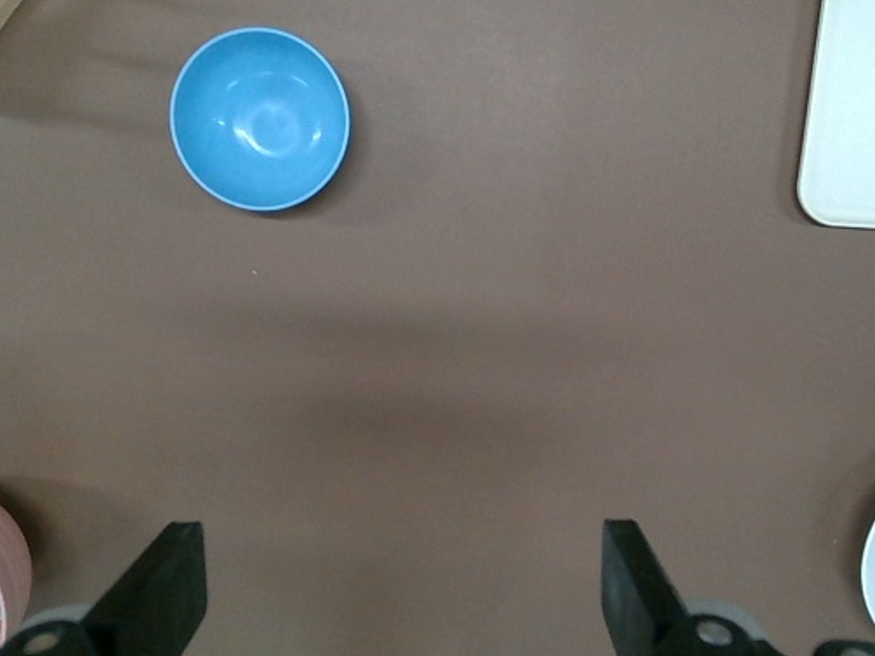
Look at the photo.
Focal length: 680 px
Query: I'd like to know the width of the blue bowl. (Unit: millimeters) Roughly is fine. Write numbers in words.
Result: One hundred thirty-two millimetres.
